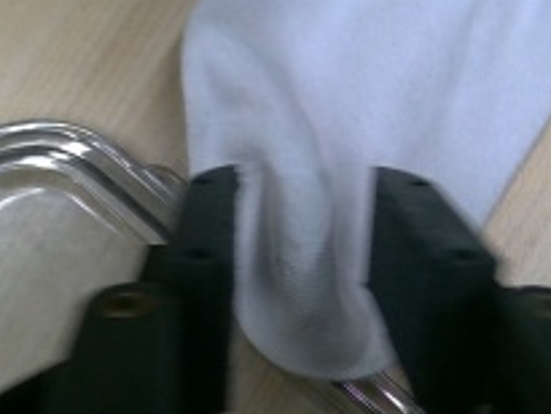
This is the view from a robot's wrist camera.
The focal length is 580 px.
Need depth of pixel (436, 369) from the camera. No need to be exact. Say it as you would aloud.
eight centimetres
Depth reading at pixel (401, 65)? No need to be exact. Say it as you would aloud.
thirteen centimetres
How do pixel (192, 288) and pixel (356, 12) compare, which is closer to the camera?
pixel (192, 288)
